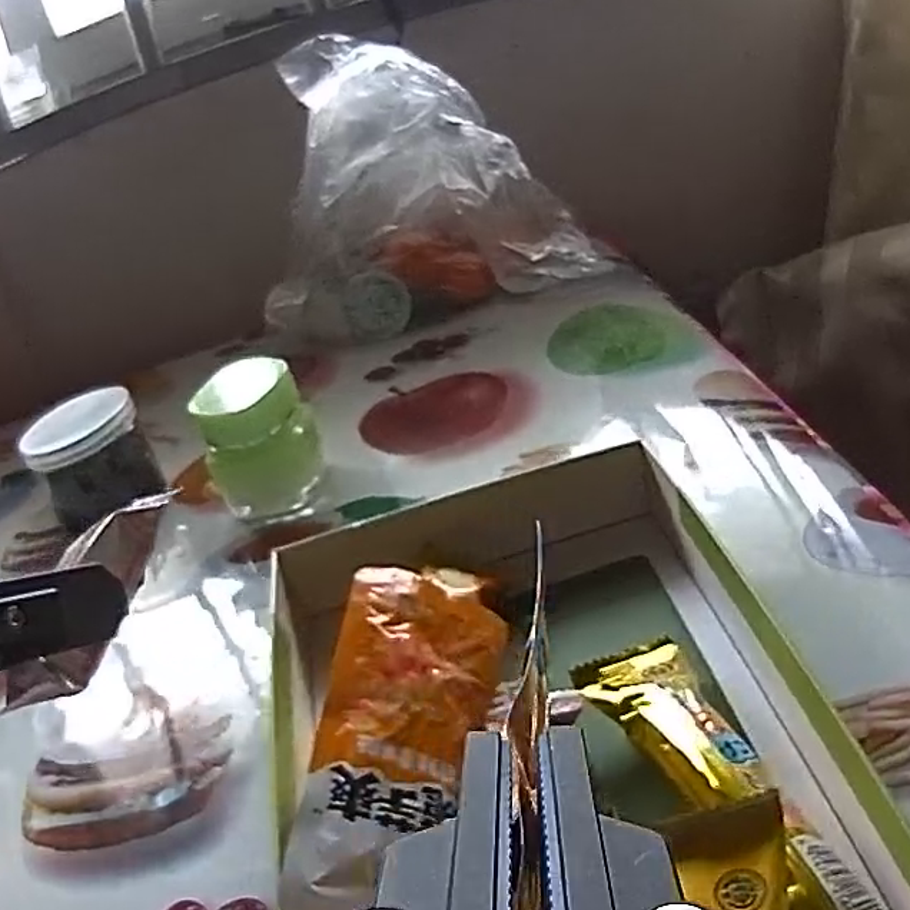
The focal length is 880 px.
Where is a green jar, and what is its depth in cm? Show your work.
Position in the image: (262, 432)
Edge pixels: (233, 362), (286, 515)
Size in the image = √((286 − 233)² + (515 − 362)²) = 162 px
Physical size ≈ 8.0 cm
Depth = focal length × physical size / size in the image = 880 × 8.0 / 162 = 43.5 cm
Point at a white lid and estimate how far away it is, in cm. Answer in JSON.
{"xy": [79, 425], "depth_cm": 42.9}
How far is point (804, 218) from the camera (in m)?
0.716
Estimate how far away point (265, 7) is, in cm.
60.0
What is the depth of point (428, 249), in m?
0.555
